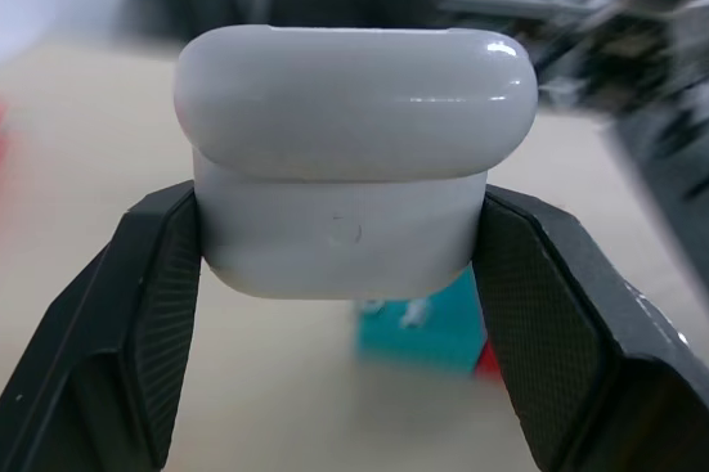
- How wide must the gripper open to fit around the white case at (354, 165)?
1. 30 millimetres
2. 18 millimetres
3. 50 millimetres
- 3
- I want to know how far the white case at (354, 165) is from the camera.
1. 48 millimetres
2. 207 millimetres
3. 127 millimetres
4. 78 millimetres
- 4
